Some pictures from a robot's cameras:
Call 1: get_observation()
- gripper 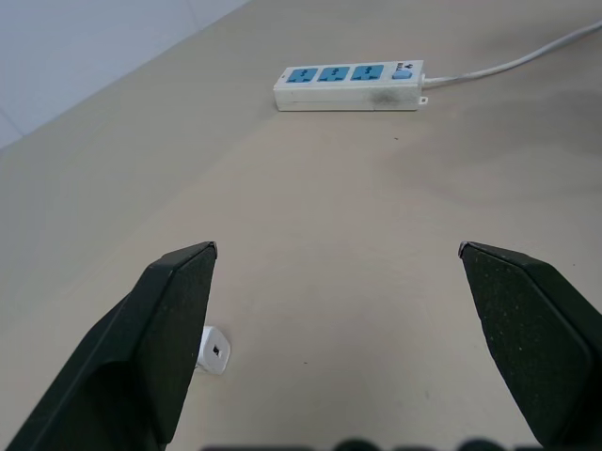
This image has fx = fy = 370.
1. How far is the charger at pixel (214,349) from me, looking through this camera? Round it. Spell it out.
twenty-four centimetres
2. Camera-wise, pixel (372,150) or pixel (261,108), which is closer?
pixel (372,150)
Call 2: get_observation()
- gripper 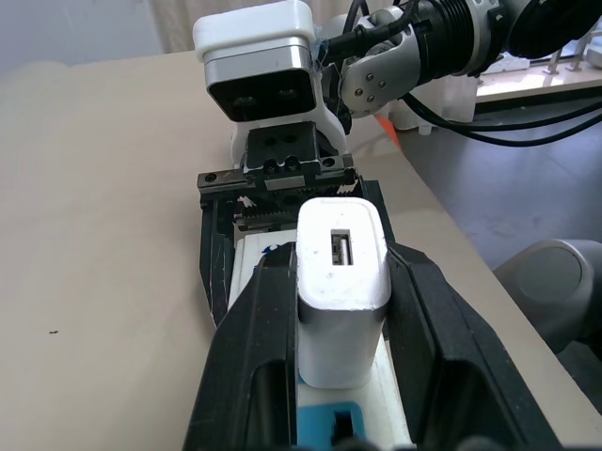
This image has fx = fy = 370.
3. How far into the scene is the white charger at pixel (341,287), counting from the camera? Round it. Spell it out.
nine centimetres
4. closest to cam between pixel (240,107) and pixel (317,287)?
pixel (317,287)
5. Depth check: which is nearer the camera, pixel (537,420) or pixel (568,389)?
pixel (537,420)
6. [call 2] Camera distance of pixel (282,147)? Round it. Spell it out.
seventeen centimetres
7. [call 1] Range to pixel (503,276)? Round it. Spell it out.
eight centimetres
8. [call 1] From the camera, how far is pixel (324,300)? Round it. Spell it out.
twenty-seven centimetres
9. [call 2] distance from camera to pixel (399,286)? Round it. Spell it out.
eight centimetres
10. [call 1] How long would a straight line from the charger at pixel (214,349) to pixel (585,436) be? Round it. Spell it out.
twenty-one centimetres
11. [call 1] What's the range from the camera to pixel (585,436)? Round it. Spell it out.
six centimetres
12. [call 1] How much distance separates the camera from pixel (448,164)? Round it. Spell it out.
thirty-four centimetres
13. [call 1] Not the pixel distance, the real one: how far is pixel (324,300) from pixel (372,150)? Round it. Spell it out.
seventeen centimetres
